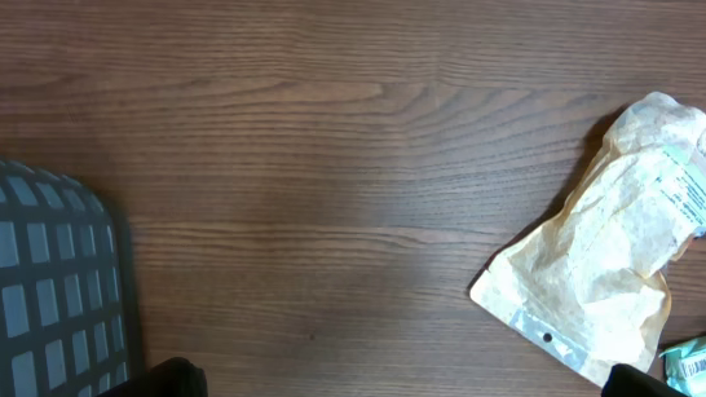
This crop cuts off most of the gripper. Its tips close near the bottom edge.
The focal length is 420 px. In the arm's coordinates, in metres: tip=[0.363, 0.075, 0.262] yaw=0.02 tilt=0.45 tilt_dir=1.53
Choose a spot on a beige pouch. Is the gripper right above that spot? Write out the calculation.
Beige pouch: pixel (572, 285)
Spot straight below the gripper: (389, 270)
Gap right in the picture ≈ 0.144 m
Gap up in the picture ≈ -0.007 m
Picture right, in the arm's axes = (cos(yaw), sin(yaw)) = (cos(0.02), sin(0.02)) = (1.000, 0.020)
Picture up, in the arm's axes = (-sin(yaw), cos(yaw)) = (-0.020, 1.000)
Move = gap right × picture right + gap up × picture up = 0.144 × (1.000, 0.020) + (-0.007) × (-0.020, 1.000) = (0.144, -0.004) m
New position = tip + move = (0.363, 0.075) + (0.144, -0.004) = (0.507, 0.071) m
Distance to move = √(0.144² + (-0.004)²) = 0.144 m
Lined up (within 0.02 m)? 0.144 ≥ 0.02, so no
